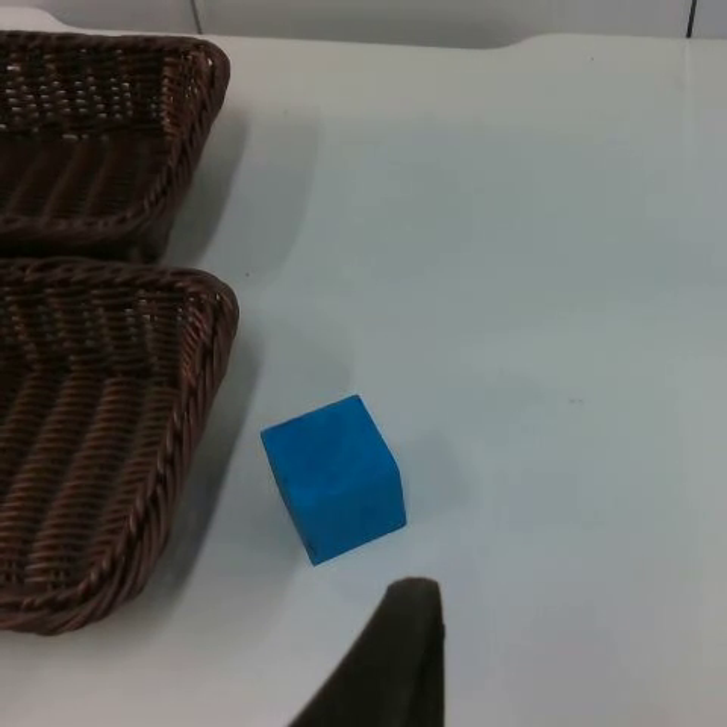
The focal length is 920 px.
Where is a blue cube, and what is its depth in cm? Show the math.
Position in the image: (335, 477)
Edges: (309, 412), (367, 543)
Span in pixels = √((367 − 309)² + (543 − 412)²) = 143 px
Actual span ≈ 6.8 cm
Distance from the camera = focal length × actual span / span in pixels = 920 × 6.8 / 143 = 43.7 cm
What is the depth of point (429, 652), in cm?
9.5
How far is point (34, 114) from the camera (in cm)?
62.3
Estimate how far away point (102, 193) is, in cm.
58.6
